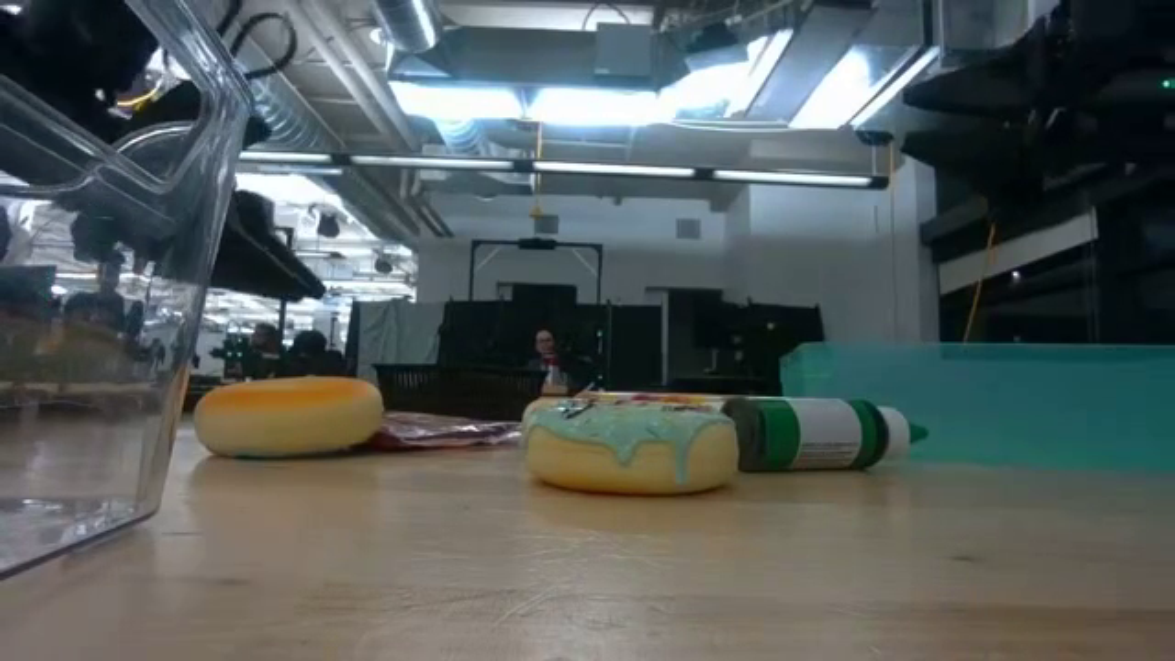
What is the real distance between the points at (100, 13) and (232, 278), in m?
0.160
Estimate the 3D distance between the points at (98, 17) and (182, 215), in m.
0.124
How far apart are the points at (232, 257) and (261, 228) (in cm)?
6.2
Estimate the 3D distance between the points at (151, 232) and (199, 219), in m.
0.024
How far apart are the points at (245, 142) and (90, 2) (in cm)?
9.9
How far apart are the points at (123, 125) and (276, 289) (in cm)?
12.2
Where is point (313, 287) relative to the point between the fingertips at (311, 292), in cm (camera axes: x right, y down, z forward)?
-0.7, -0.5, 1.8
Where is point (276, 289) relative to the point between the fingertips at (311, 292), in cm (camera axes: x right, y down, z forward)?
-0.8, 0.0, -3.0
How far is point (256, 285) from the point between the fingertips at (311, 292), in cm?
3.9
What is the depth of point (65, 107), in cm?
34.2
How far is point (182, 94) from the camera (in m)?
0.349
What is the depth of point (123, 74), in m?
0.358
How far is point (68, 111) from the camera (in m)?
0.342
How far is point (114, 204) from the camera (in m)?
0.289
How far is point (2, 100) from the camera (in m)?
0.331
